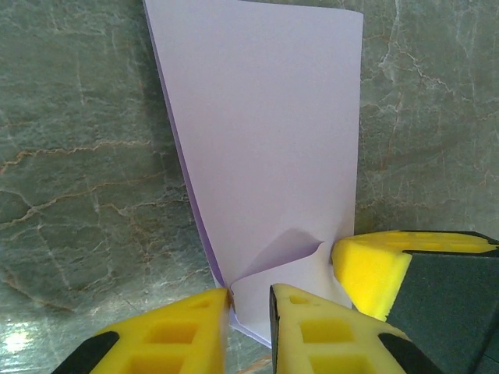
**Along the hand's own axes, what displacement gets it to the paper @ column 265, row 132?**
right 6 millimeters, up 39 millimeters and forward 49 millimeters

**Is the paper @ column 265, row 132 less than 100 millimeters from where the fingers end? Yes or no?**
yes

